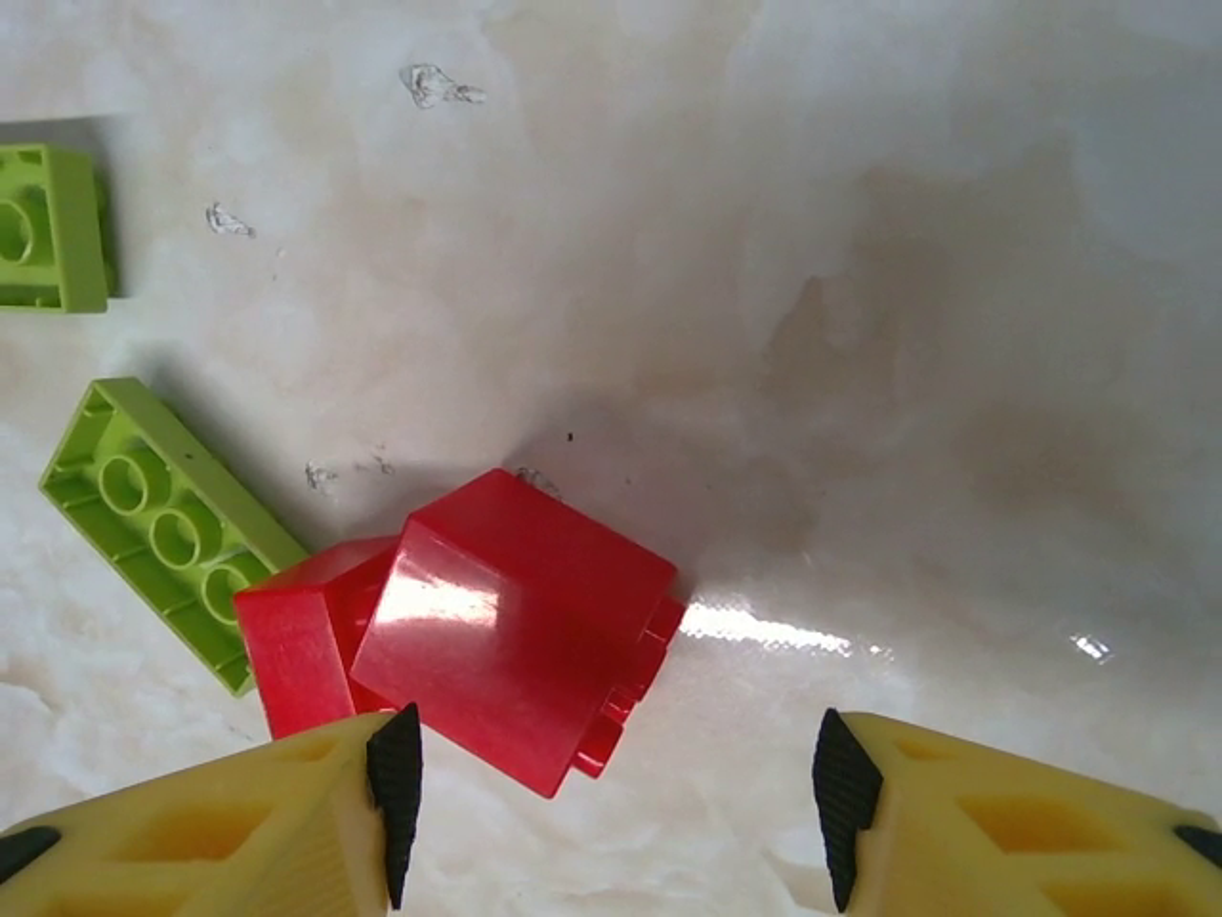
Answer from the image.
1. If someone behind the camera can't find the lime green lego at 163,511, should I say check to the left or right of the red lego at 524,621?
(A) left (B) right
(A)
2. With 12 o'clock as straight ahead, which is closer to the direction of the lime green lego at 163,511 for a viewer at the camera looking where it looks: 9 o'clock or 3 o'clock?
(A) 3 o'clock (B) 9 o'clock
(B)
